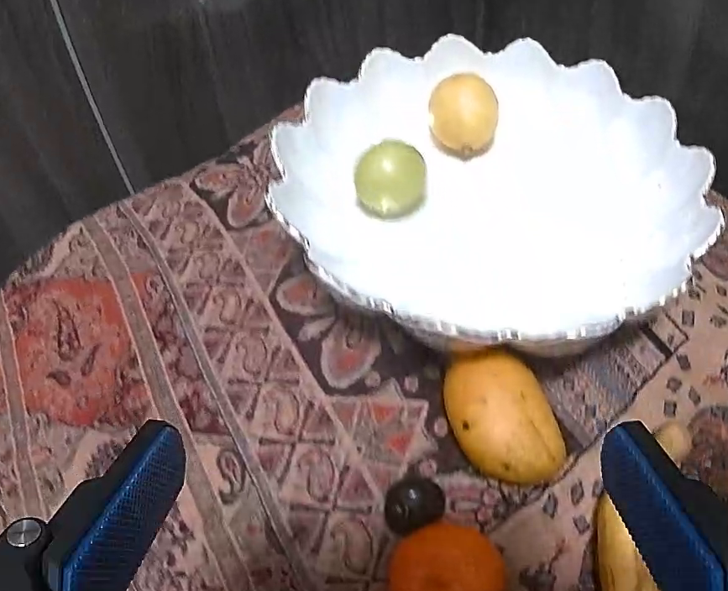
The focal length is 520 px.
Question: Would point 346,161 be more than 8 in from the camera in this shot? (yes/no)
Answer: yes

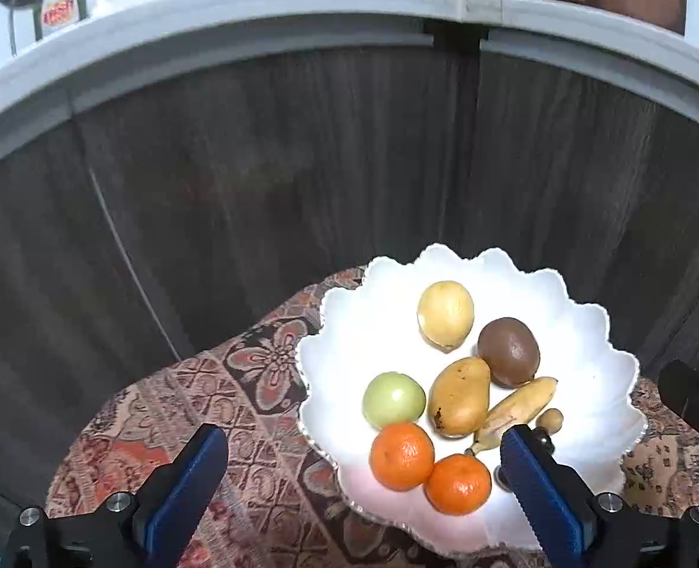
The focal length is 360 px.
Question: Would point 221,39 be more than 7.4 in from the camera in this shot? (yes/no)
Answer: yes

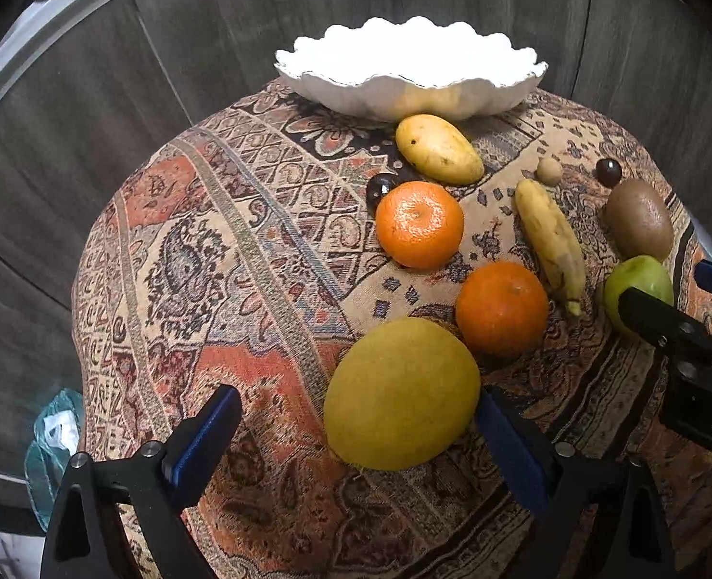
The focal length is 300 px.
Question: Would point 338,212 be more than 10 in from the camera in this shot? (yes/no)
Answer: no

